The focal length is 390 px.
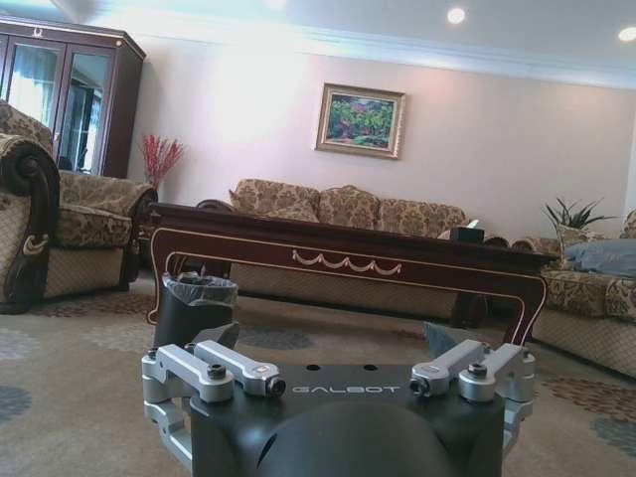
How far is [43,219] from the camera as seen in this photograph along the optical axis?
1553mm

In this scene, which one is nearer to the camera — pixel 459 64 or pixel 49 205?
pixel 49 205

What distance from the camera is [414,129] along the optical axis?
3.726 meters

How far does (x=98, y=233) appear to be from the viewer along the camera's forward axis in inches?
73.42

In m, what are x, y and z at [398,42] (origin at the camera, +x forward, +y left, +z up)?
(3.739, -0.827, 1.926)

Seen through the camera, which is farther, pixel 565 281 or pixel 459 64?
pixel 459 64

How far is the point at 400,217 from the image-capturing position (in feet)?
11.090

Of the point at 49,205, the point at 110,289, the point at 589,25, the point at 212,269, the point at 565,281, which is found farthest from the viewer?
the point at 589,25

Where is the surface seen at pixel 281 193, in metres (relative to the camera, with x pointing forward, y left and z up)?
(3.438, 0.278, 0.424)

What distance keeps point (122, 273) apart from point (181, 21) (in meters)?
2.819

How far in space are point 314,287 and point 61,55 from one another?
302.1cm

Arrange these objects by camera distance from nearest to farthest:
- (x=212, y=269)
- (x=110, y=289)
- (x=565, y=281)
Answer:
(x=565, y=281) → (x=110, y=289) → (x=212, y=269)

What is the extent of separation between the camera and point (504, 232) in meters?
3.637

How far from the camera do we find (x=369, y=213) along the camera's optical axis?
3421 millimetres

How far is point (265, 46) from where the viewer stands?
3777 mm

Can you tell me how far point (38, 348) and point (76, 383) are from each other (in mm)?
319

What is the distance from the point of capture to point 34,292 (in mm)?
1562

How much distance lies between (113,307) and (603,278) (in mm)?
2329

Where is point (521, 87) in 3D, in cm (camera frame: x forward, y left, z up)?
(371.5, -199.9, 147.8)

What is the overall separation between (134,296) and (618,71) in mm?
4642

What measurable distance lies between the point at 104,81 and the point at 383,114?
2.531 meters

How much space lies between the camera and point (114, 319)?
1630 mm

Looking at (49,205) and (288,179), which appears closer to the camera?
(49,205)
